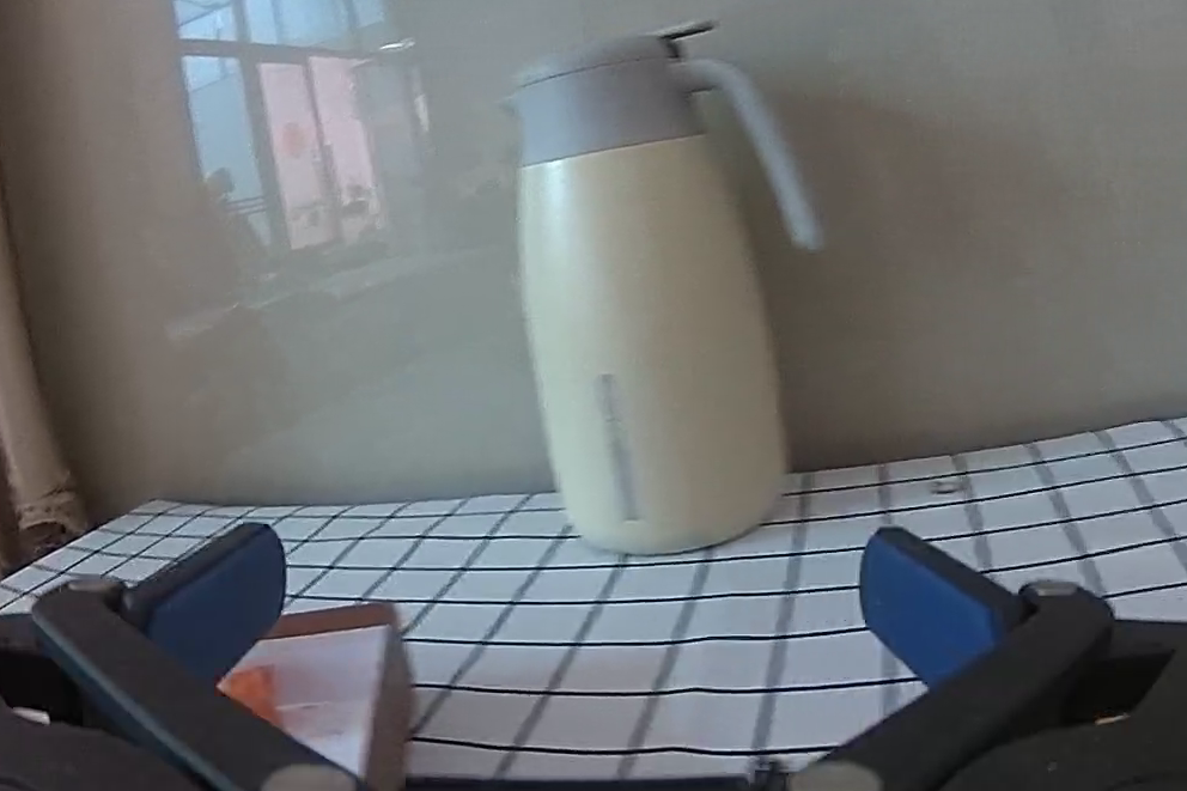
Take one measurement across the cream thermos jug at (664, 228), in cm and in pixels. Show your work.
Actual size ≈ 27.1 cm
Endpoints: (634, 36), (715, 542)
Size in pixels = √((715 - 634)² + (542 - 36)²) = 512 px
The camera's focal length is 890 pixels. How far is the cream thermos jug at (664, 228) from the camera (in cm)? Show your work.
Distance = focal length · actual size / size in pixels = 890 · 27.1 / 512 = 47.1 cm
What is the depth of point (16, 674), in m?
0.074
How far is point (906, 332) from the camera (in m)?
0.526
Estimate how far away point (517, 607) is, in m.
0.443
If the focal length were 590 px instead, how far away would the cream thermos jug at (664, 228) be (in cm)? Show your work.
Distance = focal length · actual size / size in pixels = 590 · 27.1 / 512 = 31.2 cm
